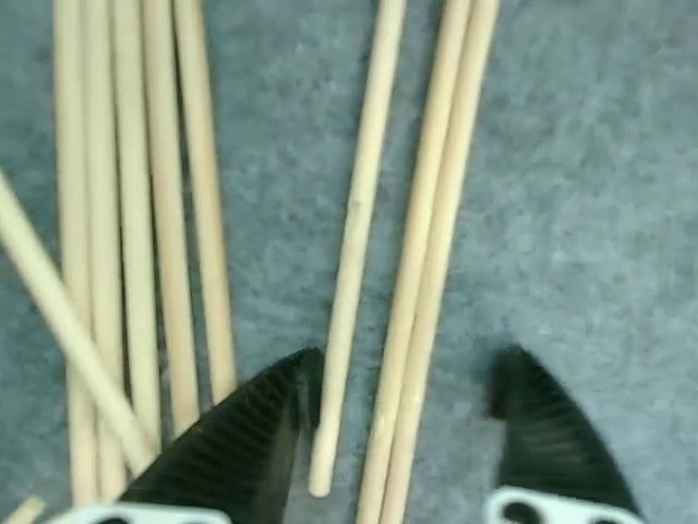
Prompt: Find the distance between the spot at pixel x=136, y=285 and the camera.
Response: 4.5 in

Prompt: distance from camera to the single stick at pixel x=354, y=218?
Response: 4.5 in

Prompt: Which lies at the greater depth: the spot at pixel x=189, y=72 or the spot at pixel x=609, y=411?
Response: the spot at pixel x=609, y=411

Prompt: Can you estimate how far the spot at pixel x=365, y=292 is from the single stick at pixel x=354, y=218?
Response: 0.8 in

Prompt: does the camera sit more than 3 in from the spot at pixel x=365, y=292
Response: yep

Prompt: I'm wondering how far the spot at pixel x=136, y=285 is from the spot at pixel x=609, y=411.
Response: 4.9 in

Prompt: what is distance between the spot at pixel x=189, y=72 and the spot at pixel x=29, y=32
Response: 1.4 in

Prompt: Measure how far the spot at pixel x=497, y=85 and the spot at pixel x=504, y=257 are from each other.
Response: 1.6 in

